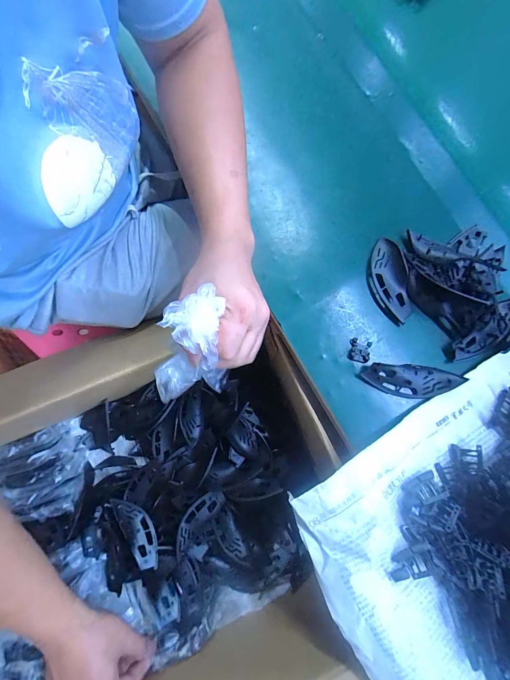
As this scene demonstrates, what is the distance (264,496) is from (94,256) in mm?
392

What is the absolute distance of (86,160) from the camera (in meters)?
0.28

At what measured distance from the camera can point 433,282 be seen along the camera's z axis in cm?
34.1

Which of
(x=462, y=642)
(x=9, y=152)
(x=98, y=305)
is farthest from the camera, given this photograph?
(x=98, y=305)

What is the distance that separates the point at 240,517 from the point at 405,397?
0.901 feet

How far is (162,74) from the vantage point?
33.2 centimetres

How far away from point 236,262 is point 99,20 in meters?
0.20

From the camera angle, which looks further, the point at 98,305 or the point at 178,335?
the point at 98,305

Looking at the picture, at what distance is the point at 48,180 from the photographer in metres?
0.25

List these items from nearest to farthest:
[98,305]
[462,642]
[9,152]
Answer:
[9,152] → [462,642] → [98,305]

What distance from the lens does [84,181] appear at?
0.28m

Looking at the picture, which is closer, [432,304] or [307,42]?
[432,304]

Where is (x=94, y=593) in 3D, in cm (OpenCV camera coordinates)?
(-20.8, 32.8, 40.1)

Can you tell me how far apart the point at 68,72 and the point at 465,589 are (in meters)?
0.56

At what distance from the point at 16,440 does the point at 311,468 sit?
421 millimetres

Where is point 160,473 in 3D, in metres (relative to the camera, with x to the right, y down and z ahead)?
(-0.132, 0.187, 0.434)

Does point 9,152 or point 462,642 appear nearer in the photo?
point 9,152

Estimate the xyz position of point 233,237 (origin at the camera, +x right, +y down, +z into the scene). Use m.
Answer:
(-0.021, -0.102, 0.309)

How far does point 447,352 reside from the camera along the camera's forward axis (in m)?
0.35

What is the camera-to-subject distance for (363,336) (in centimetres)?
34.4

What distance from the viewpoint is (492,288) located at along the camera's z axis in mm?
367

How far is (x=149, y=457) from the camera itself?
472 mm

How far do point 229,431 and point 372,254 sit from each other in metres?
0.30
